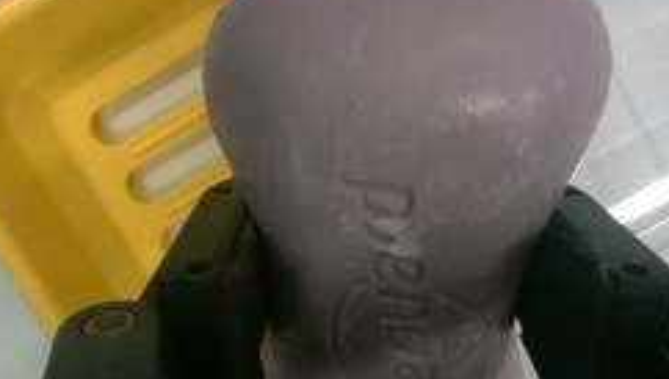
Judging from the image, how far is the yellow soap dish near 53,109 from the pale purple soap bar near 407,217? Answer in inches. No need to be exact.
4 inches.
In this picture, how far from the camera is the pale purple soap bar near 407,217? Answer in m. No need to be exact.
0.07 metres.
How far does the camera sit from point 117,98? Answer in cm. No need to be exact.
15 centimetres.
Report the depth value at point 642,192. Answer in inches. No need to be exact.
6 inches.
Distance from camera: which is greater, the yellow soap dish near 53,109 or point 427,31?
The yellow soap dish near 53,109.
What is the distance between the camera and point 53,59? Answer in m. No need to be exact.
0.14 metres.
